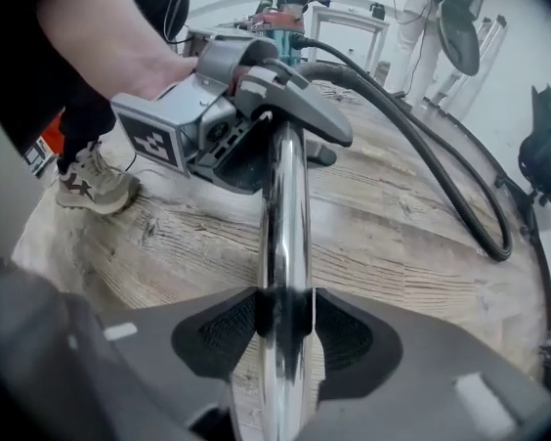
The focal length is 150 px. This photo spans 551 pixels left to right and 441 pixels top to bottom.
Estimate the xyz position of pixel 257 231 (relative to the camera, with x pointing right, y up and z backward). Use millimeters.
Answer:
(-28, -17, -229)

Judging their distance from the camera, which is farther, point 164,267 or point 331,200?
point 331,200

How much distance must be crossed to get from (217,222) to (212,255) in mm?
56

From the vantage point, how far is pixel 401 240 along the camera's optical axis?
8.39 inches

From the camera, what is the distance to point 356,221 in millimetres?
235

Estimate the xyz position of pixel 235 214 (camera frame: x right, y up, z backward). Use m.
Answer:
(-0.066, 0.010, -0.245)

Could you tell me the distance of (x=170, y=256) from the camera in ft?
0.688

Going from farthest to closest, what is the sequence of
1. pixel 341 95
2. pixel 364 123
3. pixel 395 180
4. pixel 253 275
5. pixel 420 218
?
pixel 341 95 > pixel 364 123 > pixel 395 180 > pixel 420 218 > pixel 253 275

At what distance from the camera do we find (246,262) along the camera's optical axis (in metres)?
0.205

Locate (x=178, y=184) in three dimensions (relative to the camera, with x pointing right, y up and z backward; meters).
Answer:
(-0.209, 0.076, -0.284)

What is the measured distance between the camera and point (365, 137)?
38.5 centimetres

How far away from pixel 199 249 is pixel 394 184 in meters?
0.424

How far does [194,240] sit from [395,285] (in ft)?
1.060

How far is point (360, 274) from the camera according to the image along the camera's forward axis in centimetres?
18.9

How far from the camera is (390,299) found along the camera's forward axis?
0.166 metres

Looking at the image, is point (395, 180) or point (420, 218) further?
point (395, 180)

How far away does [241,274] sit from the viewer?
19.7 centimetres

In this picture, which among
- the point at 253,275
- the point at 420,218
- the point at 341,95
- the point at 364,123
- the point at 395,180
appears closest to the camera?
the point at 253,275

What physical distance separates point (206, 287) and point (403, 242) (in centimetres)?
33.1

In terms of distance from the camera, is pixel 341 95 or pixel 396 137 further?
pixel 341 95

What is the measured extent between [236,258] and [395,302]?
9.64 inches

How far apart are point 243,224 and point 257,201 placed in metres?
0.049

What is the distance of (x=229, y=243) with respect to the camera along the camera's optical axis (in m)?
0.219
